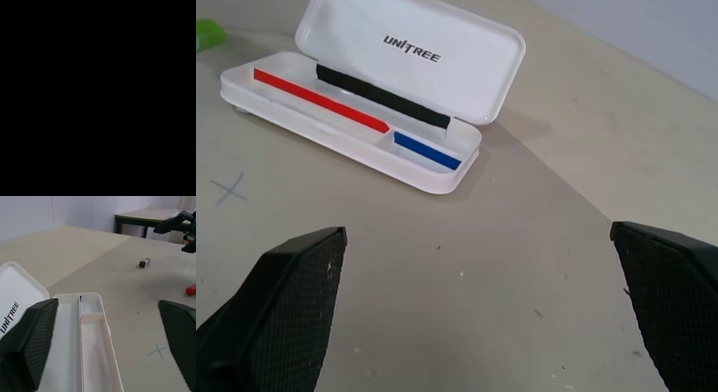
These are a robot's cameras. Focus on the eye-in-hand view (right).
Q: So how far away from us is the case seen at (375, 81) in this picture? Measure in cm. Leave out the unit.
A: 31.9
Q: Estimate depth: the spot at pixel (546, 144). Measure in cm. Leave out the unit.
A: 37.4
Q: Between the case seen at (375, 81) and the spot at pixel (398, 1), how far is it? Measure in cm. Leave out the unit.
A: 6.4
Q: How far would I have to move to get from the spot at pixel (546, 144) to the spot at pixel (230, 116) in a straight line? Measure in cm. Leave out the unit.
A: 26.5
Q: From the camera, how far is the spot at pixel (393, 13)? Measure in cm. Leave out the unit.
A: 31.6
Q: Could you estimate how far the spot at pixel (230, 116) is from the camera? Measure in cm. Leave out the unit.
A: 27.8
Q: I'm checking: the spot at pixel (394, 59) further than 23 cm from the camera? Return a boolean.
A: true
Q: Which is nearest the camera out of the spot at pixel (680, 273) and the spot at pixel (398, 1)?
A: spot at pixel (680, 273)
